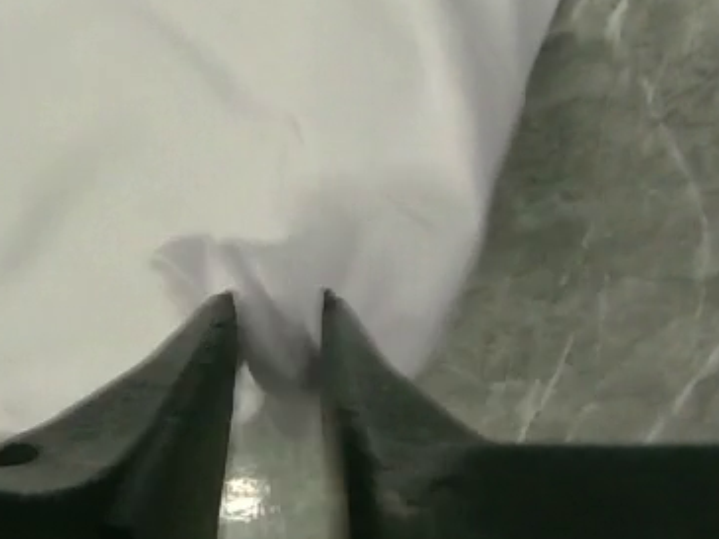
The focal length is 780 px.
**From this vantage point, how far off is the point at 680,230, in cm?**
32.2 cm.

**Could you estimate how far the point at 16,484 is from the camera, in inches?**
2.4 in.

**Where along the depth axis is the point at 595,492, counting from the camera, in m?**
0.034 m.

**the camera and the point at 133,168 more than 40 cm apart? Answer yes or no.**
No.

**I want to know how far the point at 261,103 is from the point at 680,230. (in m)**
0.182 m.

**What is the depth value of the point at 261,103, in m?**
0.334 m.

